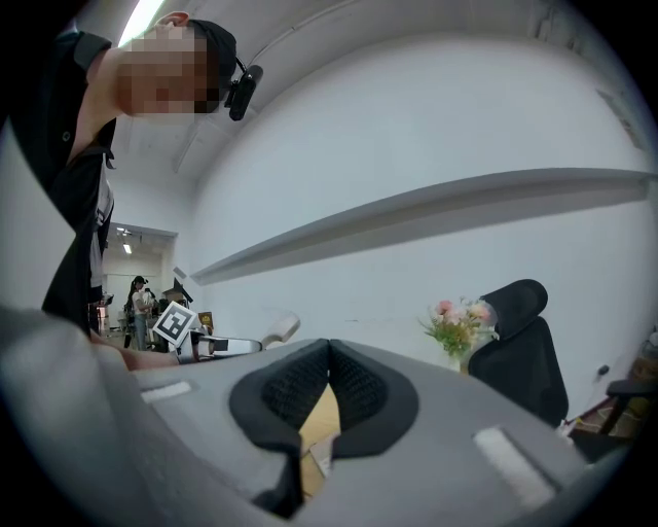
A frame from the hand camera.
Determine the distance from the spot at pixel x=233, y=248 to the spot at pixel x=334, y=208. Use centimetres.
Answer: Around 94.1 centimetres, point to point.
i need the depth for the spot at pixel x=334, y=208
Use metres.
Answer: 0.708 metres, roughly.
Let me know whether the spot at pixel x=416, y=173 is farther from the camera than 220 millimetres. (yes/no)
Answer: Yes.
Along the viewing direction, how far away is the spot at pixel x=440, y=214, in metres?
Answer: Around 0.626 metres.
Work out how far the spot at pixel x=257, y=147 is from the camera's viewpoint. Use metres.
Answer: About 1.175 metres from the camera.
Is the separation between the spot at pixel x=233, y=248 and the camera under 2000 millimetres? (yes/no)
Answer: Yes.
